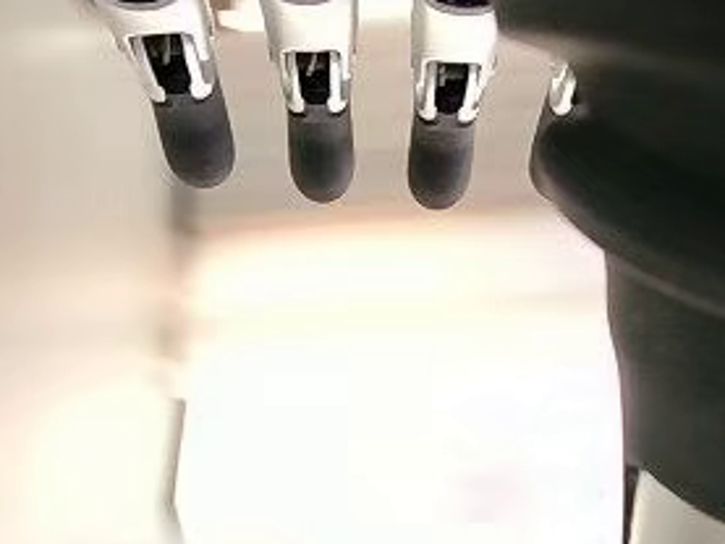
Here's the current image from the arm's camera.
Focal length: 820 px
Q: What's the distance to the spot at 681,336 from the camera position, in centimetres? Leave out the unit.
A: 5.9
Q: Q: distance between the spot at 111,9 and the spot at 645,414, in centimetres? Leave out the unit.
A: 11.2
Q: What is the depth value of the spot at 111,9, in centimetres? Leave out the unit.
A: 14.0
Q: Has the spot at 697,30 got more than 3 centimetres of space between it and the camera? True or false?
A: true
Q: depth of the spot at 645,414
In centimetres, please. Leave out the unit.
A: 6.5
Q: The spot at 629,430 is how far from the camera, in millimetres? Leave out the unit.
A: 67
